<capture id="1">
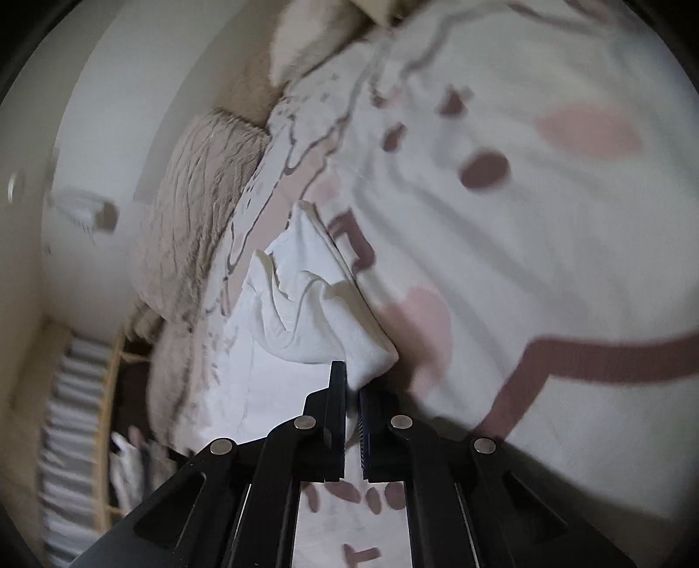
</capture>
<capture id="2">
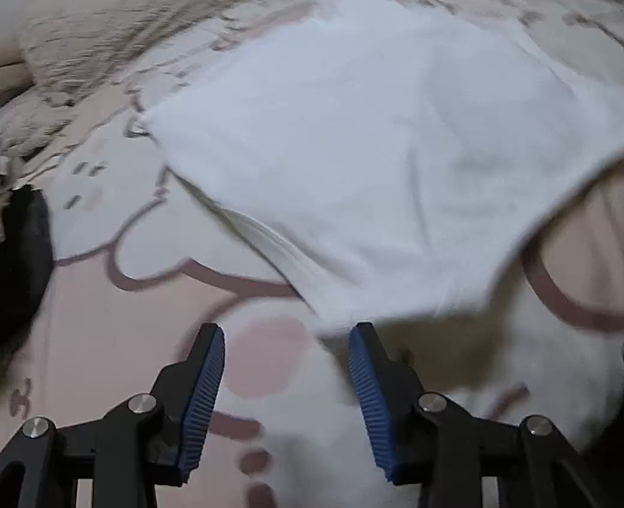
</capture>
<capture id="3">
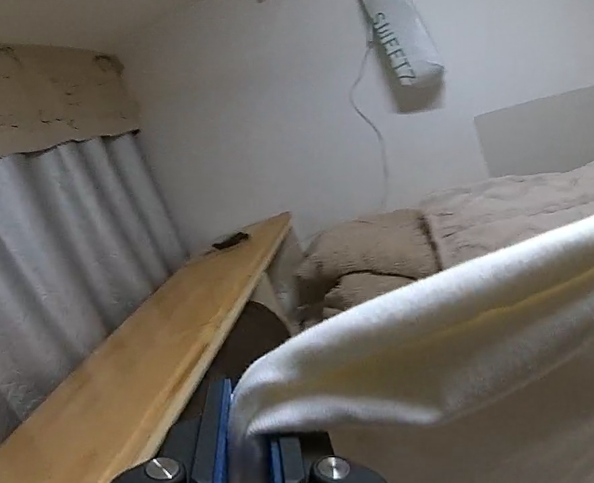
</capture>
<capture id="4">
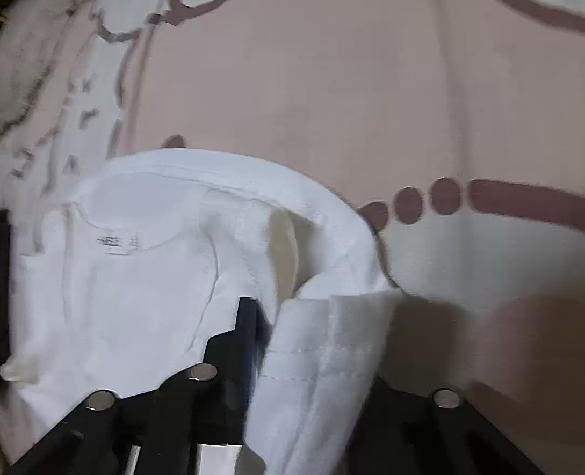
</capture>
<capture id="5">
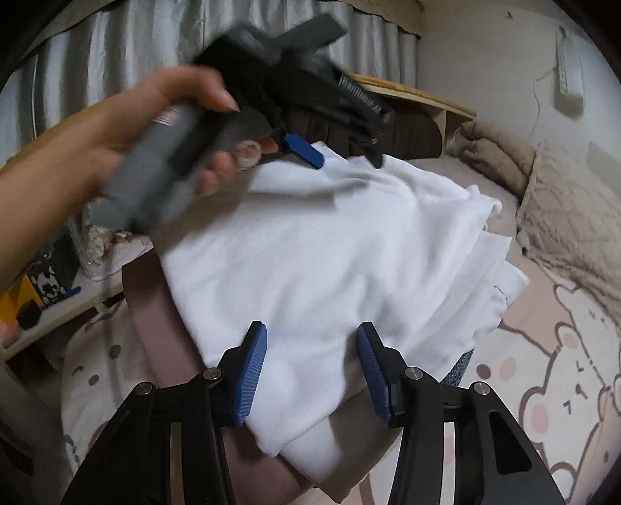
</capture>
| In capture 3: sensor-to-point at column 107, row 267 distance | 83.2 cm |
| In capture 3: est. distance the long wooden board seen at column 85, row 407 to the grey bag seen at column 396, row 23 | 99.6 cm |
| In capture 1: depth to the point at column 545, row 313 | 6.3 cm |
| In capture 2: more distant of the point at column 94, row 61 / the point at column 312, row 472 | The point at column 94, row 61 |
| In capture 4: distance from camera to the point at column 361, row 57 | 11.0 cm |
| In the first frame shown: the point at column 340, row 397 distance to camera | 9.7 cm |
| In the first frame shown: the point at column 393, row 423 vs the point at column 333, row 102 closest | The point at column 393, row 423 |
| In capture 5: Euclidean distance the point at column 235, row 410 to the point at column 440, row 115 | 93.9 cm |
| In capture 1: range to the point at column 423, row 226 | 11.0 cm |
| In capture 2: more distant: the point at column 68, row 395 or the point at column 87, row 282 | The point at column 87, row 282 |
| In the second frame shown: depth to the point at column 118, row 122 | 47.5 cm |
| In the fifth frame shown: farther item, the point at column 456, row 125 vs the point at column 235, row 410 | The point at column 456, row 125 |
